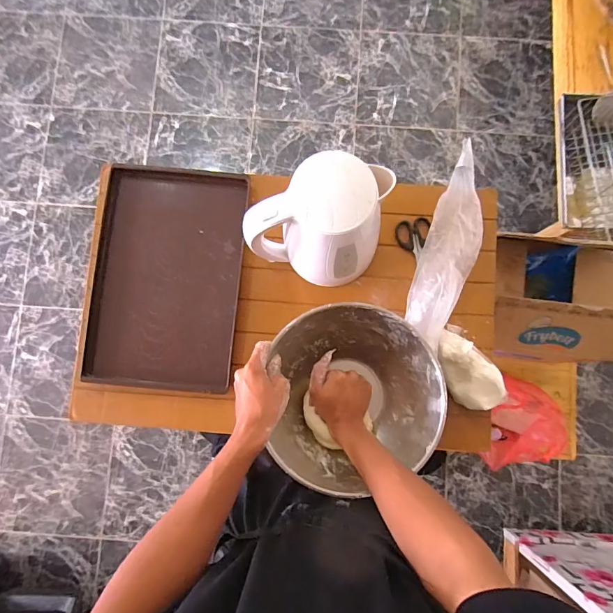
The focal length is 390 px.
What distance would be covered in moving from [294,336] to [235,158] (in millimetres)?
1119

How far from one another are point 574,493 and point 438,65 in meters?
1.619

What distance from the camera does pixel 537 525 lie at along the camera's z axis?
125.7 cm

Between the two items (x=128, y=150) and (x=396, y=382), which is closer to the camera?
(x=396, y=382)

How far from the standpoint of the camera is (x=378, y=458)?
1.541 ft

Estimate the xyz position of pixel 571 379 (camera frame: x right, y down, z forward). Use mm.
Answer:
(702, 196, 1008)

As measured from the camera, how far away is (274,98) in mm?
1520

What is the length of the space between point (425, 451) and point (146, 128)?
1534mm

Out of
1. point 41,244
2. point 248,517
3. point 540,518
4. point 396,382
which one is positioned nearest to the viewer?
point 248,517

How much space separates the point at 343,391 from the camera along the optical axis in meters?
0.559

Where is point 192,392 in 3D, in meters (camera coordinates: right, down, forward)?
(-0.184, 0.141, 0.629)

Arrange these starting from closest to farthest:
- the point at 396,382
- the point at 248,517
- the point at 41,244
the point at 248,517, the point at 396,382, the point at 41,244

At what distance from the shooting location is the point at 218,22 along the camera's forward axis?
156.9cm

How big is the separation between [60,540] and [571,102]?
6.770 feet

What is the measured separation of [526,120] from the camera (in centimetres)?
145.7

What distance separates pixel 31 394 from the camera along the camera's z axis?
1394 mm

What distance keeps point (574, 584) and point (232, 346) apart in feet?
3.277

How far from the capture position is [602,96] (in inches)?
41.76

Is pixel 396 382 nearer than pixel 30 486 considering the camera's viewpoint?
Yes

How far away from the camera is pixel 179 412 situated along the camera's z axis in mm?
629

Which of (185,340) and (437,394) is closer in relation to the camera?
(437,394)

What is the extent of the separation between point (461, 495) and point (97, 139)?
1.858 meters

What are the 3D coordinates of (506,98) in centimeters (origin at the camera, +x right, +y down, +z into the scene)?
(73.9, -76.1, 147.4)
